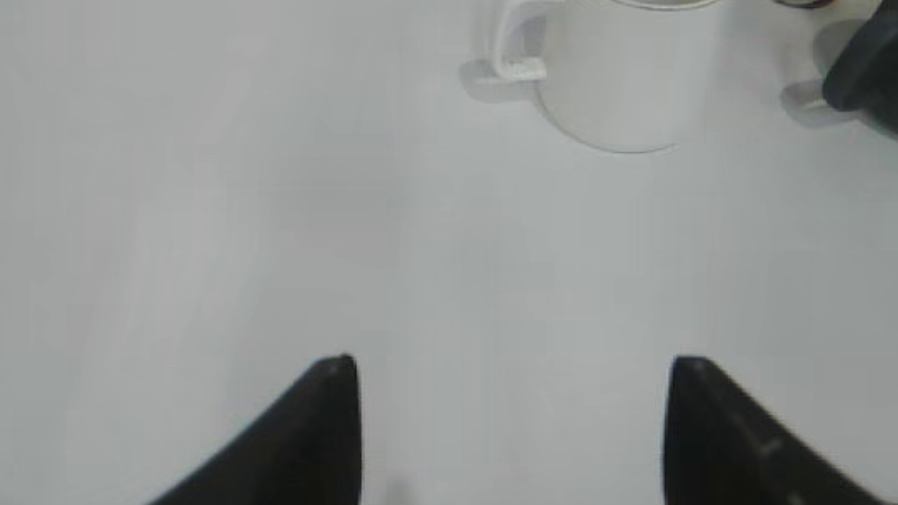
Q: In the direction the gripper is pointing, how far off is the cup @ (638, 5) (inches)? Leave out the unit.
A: 10
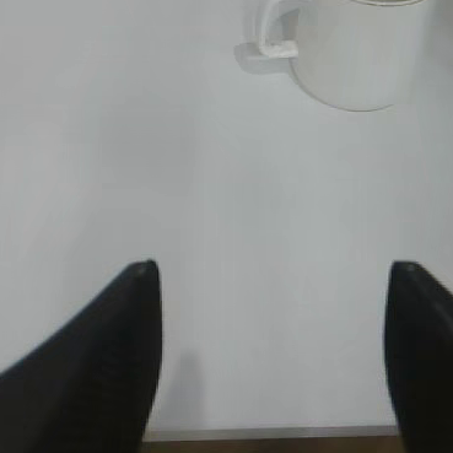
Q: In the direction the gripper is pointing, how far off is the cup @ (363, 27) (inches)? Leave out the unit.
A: 11
